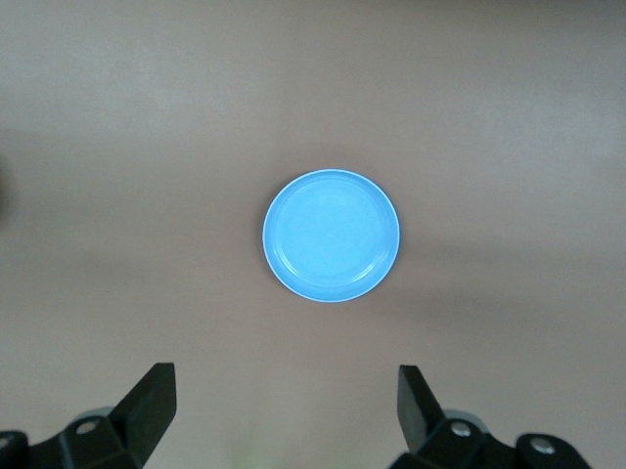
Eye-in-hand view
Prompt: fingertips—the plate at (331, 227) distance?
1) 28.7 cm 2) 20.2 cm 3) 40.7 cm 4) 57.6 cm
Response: 3) 40.7 cm

